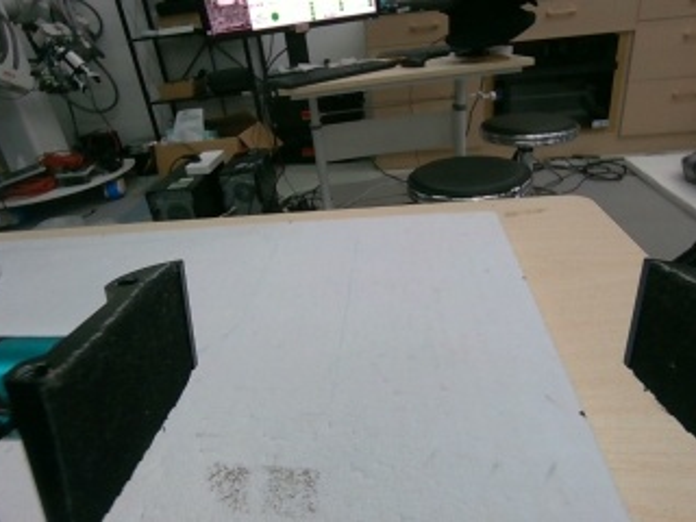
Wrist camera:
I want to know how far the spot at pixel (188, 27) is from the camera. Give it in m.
Its depth is about 2.926m.
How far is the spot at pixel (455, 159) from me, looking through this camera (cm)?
Approximately 134.8cm.
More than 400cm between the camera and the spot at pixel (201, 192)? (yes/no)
No
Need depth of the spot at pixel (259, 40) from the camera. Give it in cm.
It's 303.9cm away.
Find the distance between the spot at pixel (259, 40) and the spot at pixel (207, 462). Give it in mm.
approx 3236mm
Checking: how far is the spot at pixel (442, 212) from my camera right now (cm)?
About 46.0cm from the camera.
